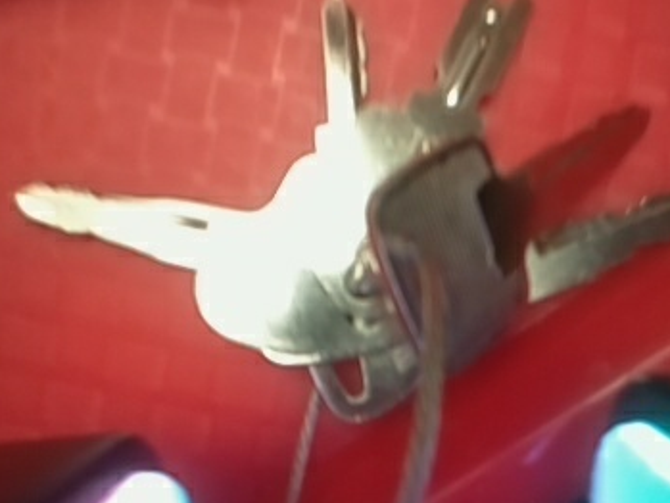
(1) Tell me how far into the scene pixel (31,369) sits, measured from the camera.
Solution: Approx. 10 cm
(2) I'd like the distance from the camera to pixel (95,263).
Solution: Approx. 10 cm
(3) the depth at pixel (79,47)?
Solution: Approx. 10 cm
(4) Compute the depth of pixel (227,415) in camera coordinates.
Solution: Approx. 9 cm
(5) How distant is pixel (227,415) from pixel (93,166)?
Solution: Approx. 4 cm
